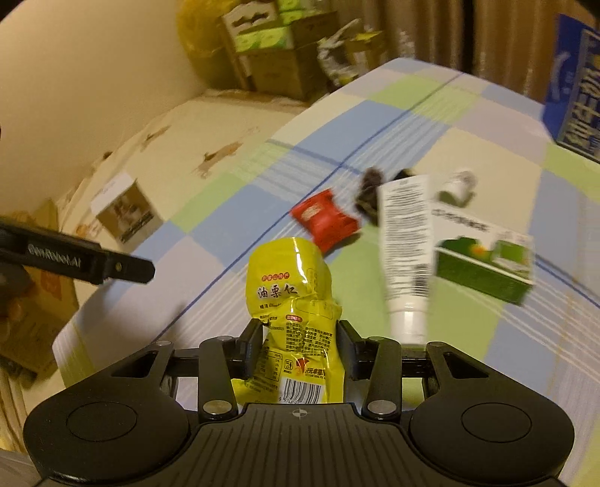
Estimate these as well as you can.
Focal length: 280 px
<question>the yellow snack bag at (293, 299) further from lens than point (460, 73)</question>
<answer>No.</answer>
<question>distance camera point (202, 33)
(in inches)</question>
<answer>Maybe 38.9 inches.</answer>
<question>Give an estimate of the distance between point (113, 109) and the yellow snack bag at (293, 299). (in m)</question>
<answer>I'd say 1.573 meters.</answer>
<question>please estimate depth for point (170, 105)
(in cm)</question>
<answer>129.9 centimeters, roughly.</answer>
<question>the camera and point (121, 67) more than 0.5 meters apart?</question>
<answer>Yes.</answer>
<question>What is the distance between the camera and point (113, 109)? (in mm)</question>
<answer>1081 millimeters.</answer>
